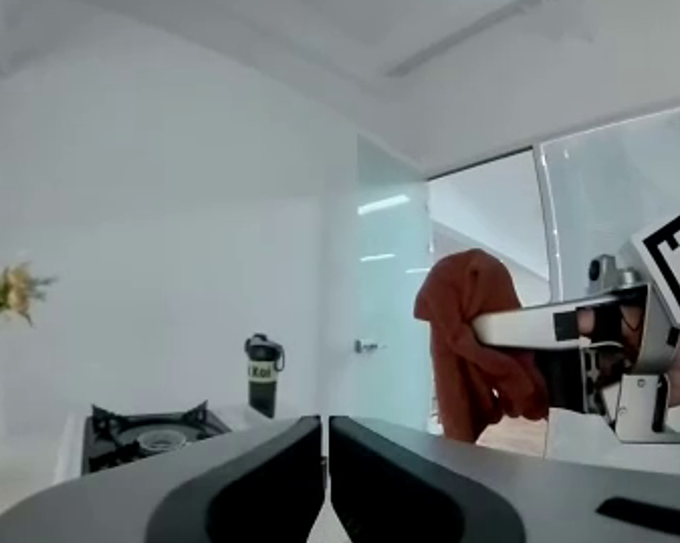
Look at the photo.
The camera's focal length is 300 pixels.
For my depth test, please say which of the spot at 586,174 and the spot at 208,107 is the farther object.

The spot at 586,174.

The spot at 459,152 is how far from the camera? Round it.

2.2 metres.

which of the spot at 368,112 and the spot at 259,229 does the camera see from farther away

The spot at 368,112.

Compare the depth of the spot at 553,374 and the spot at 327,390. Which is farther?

The spot at 327,390.

